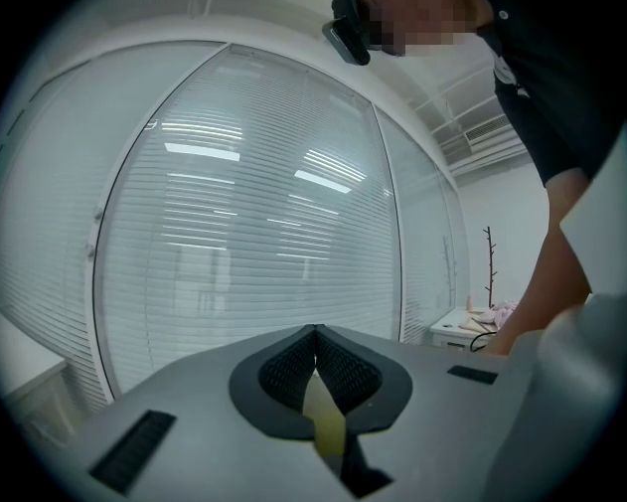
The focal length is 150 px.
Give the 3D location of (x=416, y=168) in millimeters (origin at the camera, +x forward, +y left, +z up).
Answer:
(957, -810, 651)

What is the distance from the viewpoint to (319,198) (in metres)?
0.497

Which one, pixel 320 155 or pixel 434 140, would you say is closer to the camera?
pixel 320 155

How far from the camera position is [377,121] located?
785mm

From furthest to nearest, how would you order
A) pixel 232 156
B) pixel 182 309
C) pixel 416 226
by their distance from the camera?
pixel 416 226
pixel 232 156
pixel 182 309

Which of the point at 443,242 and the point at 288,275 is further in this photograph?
the point at 443,242

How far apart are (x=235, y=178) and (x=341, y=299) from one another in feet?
1.648

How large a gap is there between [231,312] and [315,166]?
1.781 feet

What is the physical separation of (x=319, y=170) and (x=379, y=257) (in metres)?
0.418

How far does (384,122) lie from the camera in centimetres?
85.6

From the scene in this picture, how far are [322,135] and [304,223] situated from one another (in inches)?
16.56

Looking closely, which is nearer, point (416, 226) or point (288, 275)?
point (288, 275)

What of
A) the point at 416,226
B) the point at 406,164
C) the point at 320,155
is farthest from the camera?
the point at 406,164

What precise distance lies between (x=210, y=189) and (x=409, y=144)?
150.7 cm

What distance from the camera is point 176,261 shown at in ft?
0.964

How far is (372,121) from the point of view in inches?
30.06

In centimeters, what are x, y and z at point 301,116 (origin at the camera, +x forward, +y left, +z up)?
(51.7, 5.2, 57.6)

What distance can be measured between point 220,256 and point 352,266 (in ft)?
1.364

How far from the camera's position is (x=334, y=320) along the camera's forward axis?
463 millimetres

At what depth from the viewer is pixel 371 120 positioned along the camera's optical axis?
29.95 inches

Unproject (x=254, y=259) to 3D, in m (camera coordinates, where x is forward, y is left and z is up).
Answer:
(0.384, 0.156, -0.024)

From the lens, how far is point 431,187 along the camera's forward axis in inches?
41.56

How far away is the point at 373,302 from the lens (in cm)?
54.9
